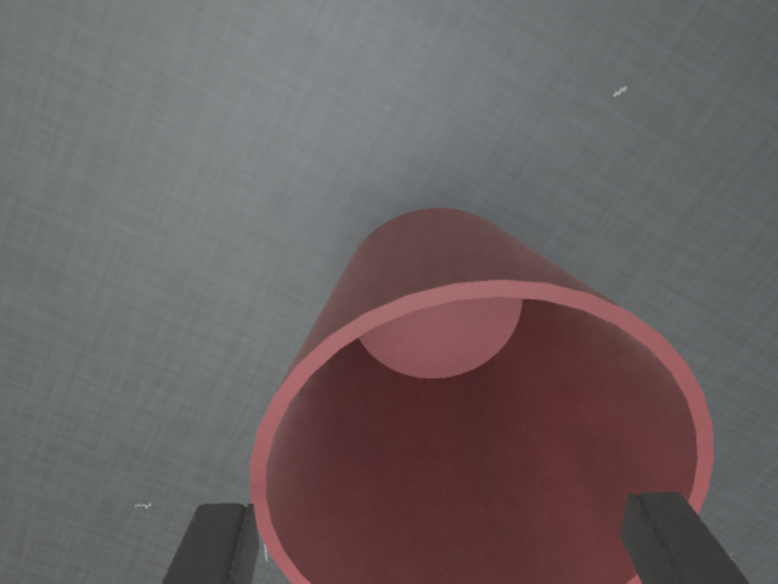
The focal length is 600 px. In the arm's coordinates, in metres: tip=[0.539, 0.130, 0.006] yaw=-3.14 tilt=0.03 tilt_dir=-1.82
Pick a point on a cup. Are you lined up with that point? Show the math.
Cup: pixel (471, 420)
Spot straight below the gripper: (408, 296)
Offset right in the image ≈ 0.018 m
Offset up in the image ≈ -0.032 m
Image right, in the arm's axes = (cos(yaw), sin(yaw)) = (cos(-3.14), sin(-3.14)) = (-1.000, -0.002)
Image up, in the arm's axes = (-sin(yaw), cos(yaw)) = (0.002, -1.000)
Move = offset right × image right + offset up × image up = 0.018 × (-1.000, -0.002) + (-0.032) × (0.002, -1.000) = (-0.018, 0.032) m
Target = tip + move = (0.539, 0.130) + (-0.018, 0.032) = (0.521, 0.162) m
Length of the move = √((-0.018)² + 0.032²) = 0.037 m
Lined up (within 0.02 m)? 0.037 ≥ 0.02, so no
